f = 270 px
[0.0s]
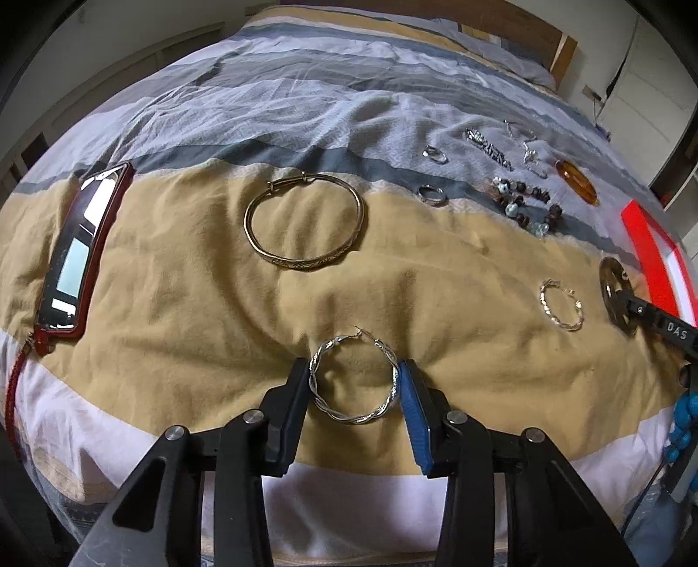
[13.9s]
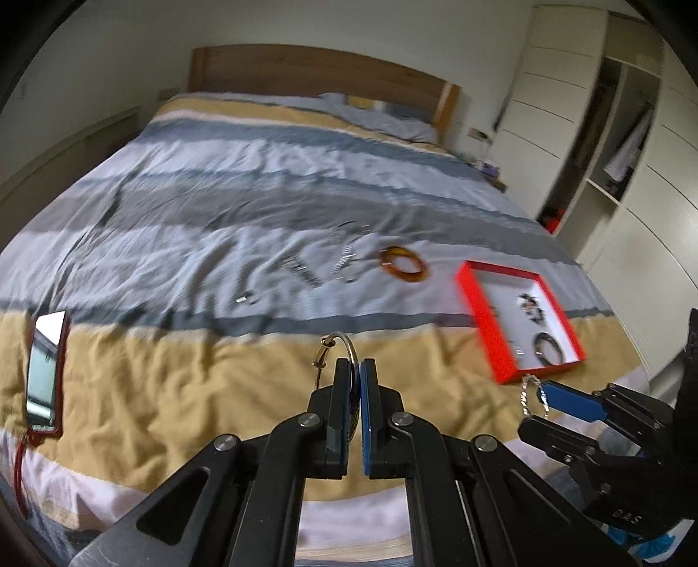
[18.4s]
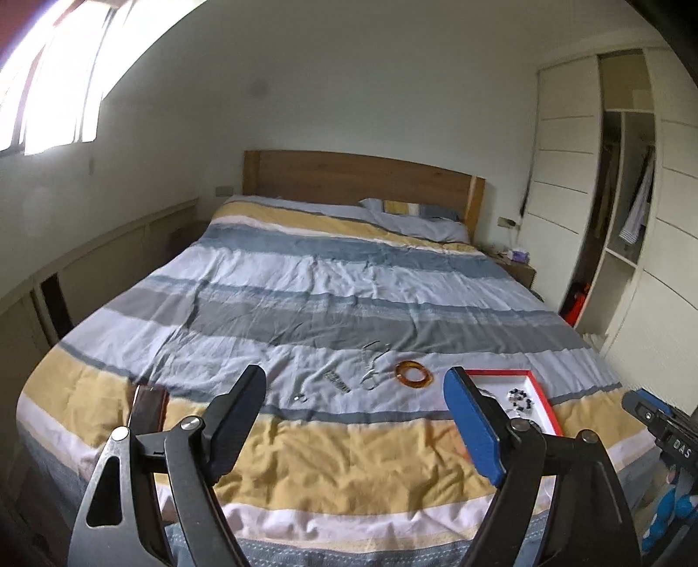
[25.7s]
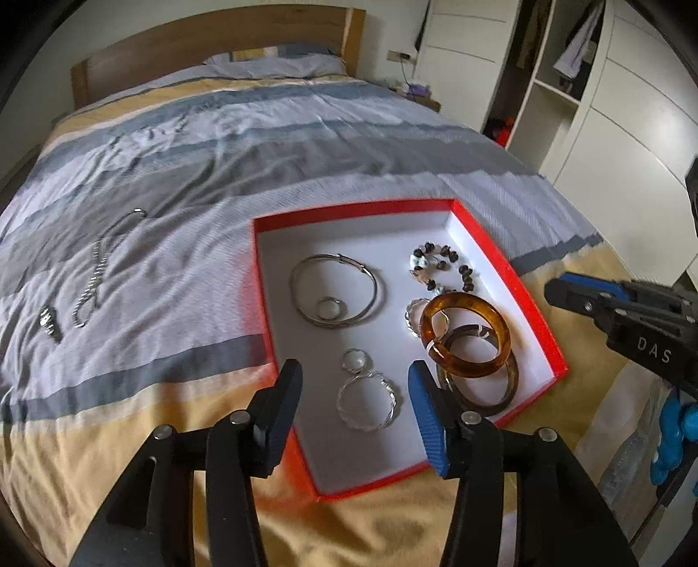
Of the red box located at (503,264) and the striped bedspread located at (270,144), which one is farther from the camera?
The striped bedspread

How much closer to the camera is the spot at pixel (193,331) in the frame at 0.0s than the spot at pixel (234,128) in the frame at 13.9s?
770 mm

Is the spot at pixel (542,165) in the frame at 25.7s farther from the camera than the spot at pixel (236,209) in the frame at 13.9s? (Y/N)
Y

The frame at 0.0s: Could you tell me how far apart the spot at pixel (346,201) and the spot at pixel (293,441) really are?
~130 mm

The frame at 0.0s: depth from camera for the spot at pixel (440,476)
~60 mm

